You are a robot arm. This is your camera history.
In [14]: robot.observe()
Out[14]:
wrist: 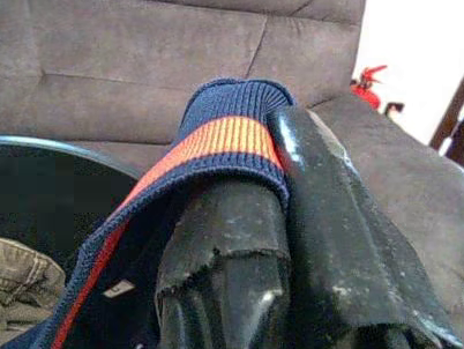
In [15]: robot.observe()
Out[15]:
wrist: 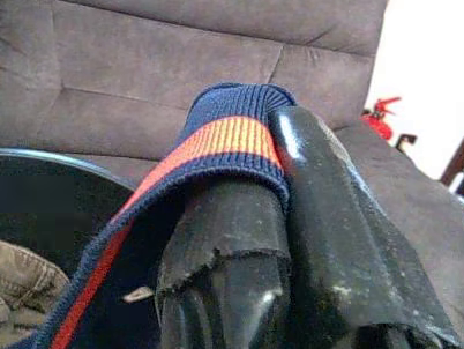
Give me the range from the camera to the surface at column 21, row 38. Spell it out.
Eighty-eight centimetres.
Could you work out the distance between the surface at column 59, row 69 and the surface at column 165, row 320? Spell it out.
Ninety-three centimetres.
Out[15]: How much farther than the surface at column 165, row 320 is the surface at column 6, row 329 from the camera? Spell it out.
Thirty centimetres.
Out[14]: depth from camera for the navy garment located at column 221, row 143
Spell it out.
Seven centimetres.
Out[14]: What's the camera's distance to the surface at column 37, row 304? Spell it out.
Thirty-eight centimetres.
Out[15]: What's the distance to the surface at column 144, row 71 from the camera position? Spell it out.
Ninety-four centimetres.
